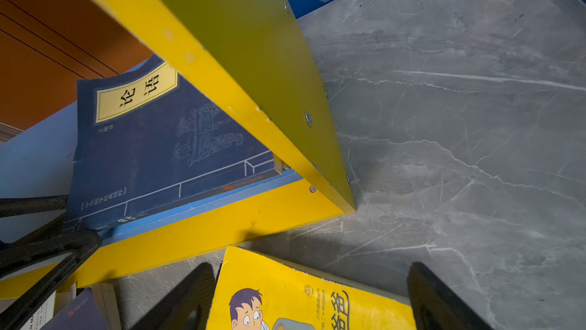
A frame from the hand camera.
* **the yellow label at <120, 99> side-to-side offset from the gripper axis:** Left 167 millimetres
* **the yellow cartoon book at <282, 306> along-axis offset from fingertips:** 64 millimetres
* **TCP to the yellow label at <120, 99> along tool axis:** 135 millimetres
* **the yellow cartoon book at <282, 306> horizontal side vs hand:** Left
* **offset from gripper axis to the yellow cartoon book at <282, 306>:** Left 24 millimetres, down 136 millimetres
